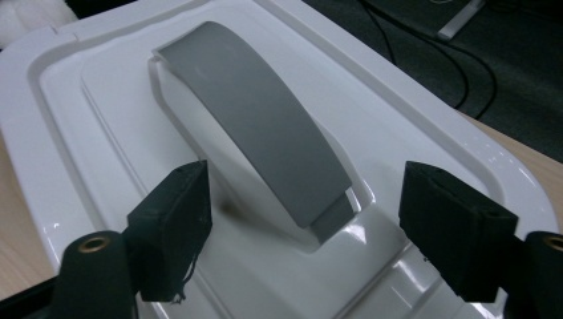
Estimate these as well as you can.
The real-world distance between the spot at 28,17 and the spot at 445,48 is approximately 160cm.
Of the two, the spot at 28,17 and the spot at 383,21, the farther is the spot at 383,21.
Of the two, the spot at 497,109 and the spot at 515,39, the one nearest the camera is the spot at 497,109.
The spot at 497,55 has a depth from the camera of 139cm.
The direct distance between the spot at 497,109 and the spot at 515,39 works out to 56cm.
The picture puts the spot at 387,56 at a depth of 134cm.
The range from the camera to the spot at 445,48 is 139cm.
